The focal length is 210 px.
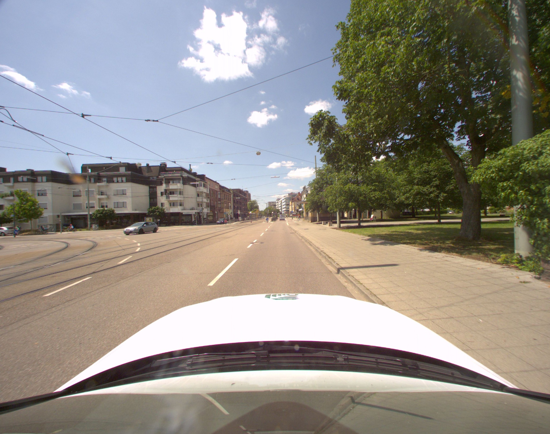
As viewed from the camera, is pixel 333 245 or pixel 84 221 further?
pixel 84 221

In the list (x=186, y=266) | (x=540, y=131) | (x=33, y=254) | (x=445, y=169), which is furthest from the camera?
(x=445, y=169)

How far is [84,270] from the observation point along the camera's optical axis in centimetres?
696

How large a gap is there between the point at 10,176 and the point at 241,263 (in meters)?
65.4

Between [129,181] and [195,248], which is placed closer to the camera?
[195,248]

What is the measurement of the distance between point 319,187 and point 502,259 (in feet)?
93.7

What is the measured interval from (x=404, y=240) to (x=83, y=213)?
58145 millimetres

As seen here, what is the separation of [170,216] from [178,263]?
1977 inches

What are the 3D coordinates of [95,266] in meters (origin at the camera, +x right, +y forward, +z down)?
(-6.72, 7.55, 1.83)

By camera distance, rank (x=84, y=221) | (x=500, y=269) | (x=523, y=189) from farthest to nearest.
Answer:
(x=84, y=221) > (x=500, y=269) > (x=523, y=189)

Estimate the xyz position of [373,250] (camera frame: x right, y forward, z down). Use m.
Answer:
(3.44, 7.50, 1.24)

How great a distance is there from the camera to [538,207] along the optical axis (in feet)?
11.2

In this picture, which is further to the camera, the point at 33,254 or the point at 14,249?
the point at 14,249

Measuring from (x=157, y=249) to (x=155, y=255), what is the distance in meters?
2.13

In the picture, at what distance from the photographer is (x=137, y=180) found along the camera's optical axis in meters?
47.8

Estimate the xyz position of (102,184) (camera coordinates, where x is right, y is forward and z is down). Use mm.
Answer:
(-38699, 45066, -6669)

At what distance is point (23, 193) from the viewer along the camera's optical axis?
1334 inches

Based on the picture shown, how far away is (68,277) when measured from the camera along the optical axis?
5974 mm

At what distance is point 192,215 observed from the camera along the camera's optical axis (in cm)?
5388

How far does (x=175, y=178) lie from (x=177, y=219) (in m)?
10.2

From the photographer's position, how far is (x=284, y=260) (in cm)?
697

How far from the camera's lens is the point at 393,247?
7.69 metres

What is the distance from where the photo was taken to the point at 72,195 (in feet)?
151
